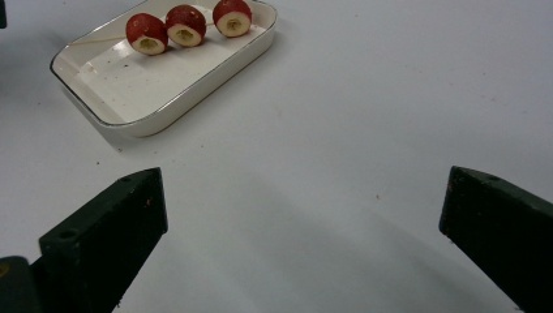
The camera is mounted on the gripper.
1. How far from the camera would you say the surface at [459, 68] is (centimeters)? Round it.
17
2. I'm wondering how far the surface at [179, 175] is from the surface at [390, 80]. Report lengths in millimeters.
139
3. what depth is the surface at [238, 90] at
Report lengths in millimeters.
194
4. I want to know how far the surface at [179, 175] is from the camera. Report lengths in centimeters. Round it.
16
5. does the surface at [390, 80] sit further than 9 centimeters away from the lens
Yep
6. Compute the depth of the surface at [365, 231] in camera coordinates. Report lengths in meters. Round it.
0.12
